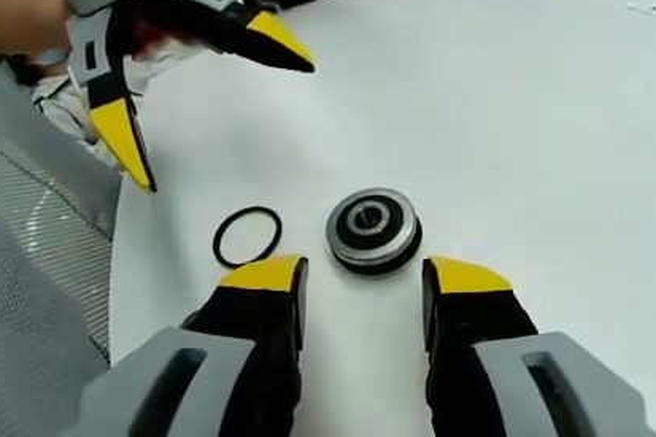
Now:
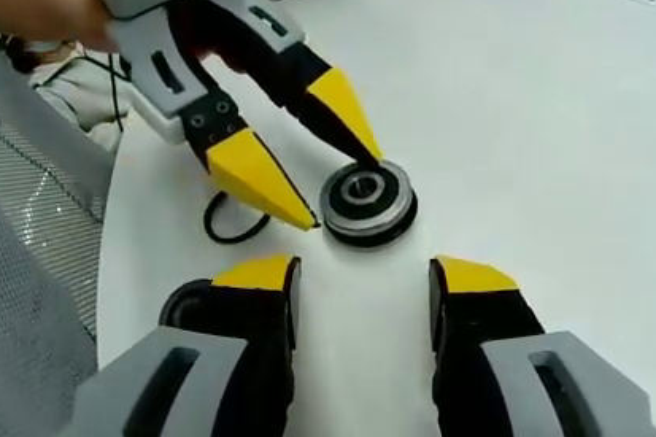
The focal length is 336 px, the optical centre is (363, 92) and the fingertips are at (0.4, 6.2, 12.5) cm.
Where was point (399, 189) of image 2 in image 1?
[404, 219]
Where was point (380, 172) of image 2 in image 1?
[385, 202]
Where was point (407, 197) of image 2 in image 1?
[412, 227]
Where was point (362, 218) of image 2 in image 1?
[368, 248]
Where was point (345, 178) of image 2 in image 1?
[351, 208]
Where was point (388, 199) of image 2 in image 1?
[393, 230]
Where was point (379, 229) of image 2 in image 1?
[384, 259]
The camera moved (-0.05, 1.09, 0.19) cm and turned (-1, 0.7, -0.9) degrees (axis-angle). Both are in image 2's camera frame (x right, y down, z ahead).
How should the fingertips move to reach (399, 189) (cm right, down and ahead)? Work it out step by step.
Match in image 1: (404, 219)
Lens distortion: too large to triangulate
Estimated depth ≈ 14.0 cm
Right of the camera ≈ 1.5 cm
Down from the camera ≈ 4.2 cm
Offset = (right, down, depth) − fingertips = (1.5, 4.2, 14.0) − (0.4, 6.2, 12.5) = (1.1, -2.0, 1.5) cm
If I closed now, would that point be between the fingertips? no
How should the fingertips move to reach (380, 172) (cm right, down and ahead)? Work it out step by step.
Match in image 1: (385, 202)
Lens distortion: too large to triangulate
Estimated depth ≈ 15.0 cm
Right of the camera = (x − centre x) × depth / focal length = (380 − 363) × 15.0 / 336 = 0.8 cm
Down from the camera = (y − centre y) × depth / focal length = (172 − 92) × 15.0 / 336 = 3.6 cm
Offset = (right, down, depth) − fingertips = (0.8, 3.6, 15.0) − (0.4, 6.2, 12.5) = (0.4, -2.6, 2.5) cm
If I closed now, would that point be between the fingertips? no
